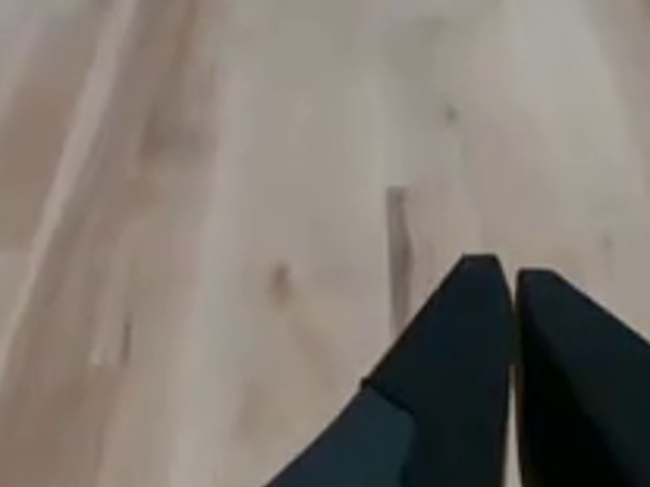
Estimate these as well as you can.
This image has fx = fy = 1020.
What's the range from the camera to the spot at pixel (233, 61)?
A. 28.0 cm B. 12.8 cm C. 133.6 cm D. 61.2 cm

D

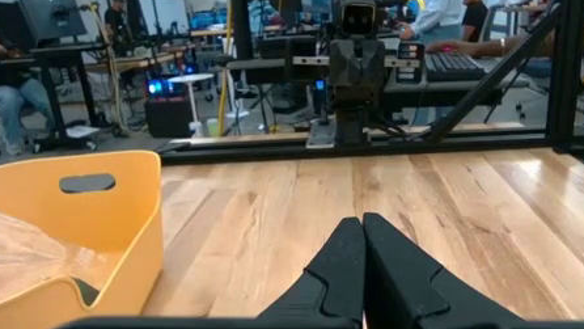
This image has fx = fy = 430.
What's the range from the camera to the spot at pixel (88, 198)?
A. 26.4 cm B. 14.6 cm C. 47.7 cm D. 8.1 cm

C

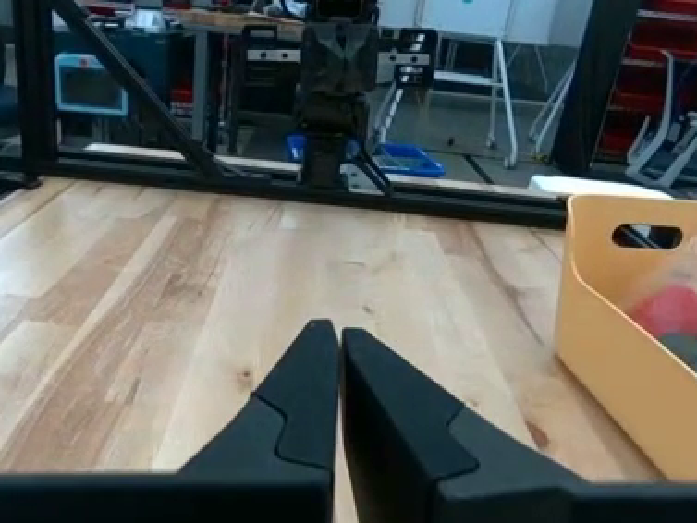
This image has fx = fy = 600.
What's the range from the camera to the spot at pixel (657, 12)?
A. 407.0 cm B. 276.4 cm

A

